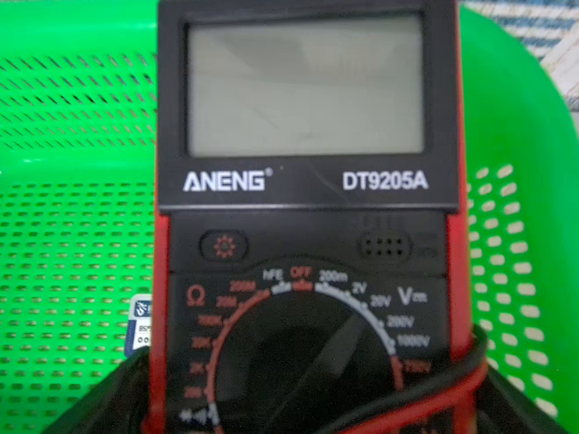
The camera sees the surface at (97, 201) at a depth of 0.22 m.
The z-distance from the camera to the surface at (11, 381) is 0.20 m.
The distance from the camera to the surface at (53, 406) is 0.19 m.
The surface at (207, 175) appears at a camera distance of 0.08 m.
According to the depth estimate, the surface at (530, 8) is 0.16 m from the camera.
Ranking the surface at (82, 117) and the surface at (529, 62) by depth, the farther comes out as the surface at (82, 117).
